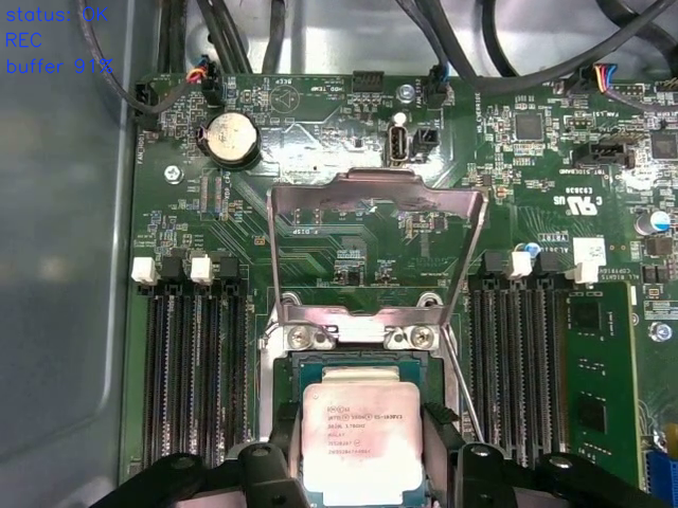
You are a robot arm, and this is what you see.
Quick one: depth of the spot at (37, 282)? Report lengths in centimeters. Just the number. 11.6
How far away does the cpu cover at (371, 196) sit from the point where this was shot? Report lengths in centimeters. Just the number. 16.6
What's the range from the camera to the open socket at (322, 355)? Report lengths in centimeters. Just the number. 15.7
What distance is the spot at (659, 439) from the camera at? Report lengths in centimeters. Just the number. 16.1
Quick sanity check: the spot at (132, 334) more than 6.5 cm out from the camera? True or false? True
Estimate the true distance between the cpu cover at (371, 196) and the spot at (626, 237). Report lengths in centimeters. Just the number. 10.7
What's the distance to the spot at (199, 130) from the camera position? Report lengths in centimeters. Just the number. 16.4
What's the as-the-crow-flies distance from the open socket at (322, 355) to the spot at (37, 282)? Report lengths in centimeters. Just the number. 9.3
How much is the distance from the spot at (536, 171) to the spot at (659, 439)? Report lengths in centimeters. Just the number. 11.5
